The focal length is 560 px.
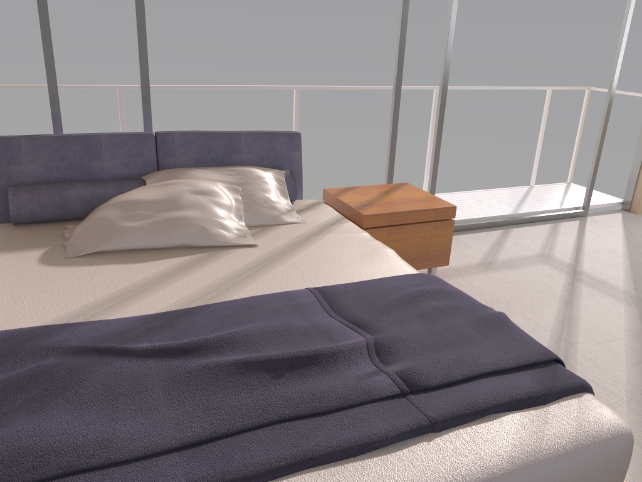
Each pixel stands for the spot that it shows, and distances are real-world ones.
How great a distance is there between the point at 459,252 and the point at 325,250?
1905 mm

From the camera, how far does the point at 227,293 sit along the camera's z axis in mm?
2090

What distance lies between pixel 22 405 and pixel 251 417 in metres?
0.58

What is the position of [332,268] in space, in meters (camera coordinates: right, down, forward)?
(0.05, 0.12, 2.34)

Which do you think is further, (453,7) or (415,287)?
(453,7)

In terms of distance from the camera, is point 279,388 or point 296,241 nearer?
point 279,388

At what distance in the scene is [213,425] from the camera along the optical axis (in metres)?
1.36

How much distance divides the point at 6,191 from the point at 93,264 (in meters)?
0.83

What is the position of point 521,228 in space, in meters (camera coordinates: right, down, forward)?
(1.71, -0.11, 4.76)

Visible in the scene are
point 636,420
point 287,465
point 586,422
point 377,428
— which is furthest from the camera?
point 636,420

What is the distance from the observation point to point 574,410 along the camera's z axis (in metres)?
1.53

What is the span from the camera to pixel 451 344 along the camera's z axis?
1756 millimetres

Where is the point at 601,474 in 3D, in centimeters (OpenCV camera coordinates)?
(73, 60, 144)

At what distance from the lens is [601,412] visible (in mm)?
1529

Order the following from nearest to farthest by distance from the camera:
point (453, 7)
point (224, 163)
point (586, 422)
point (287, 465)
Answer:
point (287, 465), point (586, 422), point (224, 163), point (453, 7)

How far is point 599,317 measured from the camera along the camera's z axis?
327 cm

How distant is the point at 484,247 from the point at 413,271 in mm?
2092

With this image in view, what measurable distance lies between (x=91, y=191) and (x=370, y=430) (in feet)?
6.45

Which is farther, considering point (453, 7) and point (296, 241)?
point (453, 7)

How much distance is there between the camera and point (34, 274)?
85.5 inches

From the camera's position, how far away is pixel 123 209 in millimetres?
2494

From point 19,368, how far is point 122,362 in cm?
28

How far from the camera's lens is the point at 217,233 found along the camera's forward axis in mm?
2529
